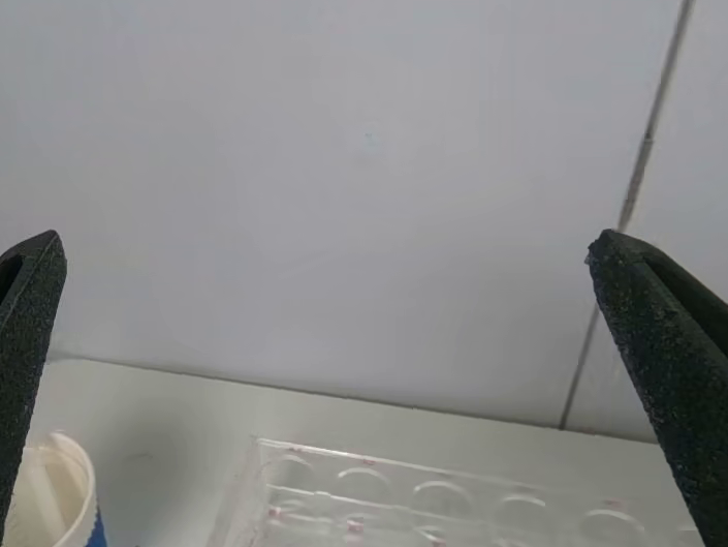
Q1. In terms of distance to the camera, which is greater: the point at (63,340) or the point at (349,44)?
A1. the point at (63,340)

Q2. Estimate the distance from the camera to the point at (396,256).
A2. 37.7cm

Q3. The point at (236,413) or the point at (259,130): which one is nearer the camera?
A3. the point at (259,130)

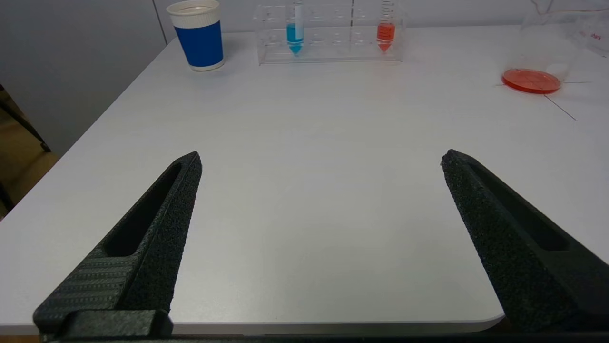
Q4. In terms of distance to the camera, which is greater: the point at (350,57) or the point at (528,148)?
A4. the point at (350,57)

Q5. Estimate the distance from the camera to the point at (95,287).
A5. 6.5cm

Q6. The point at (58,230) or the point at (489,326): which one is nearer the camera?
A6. the point at (489,326)

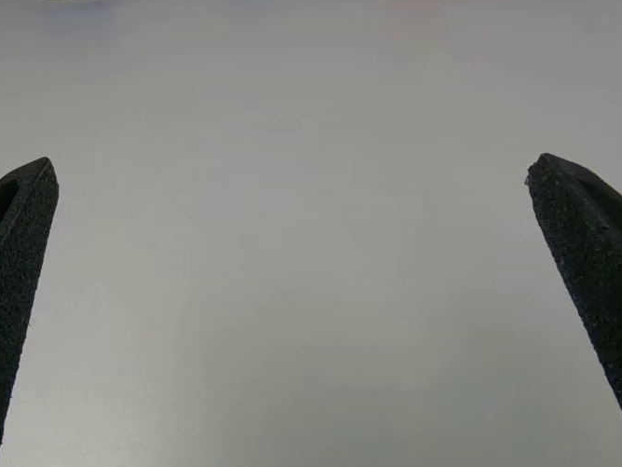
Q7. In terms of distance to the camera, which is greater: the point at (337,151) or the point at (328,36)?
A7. the point at (328,36)

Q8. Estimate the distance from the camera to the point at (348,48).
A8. 42.4cm

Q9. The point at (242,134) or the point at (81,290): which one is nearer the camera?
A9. the point at (81,290)

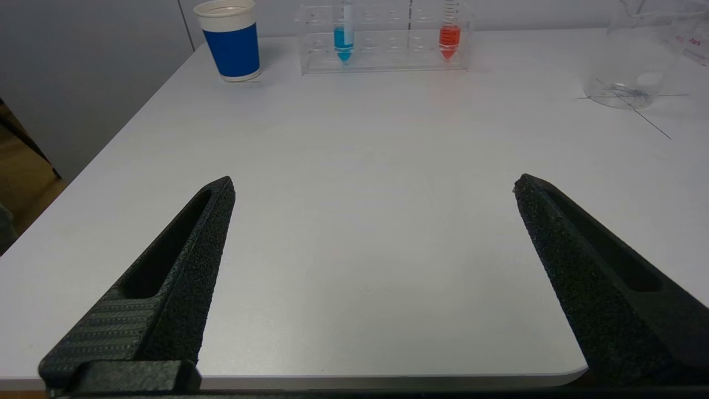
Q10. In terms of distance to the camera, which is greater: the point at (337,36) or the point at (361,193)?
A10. the point at (337,36)

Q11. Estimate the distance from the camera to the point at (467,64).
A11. 51.8cm

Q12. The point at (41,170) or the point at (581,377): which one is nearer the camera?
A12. the point at (581,377)

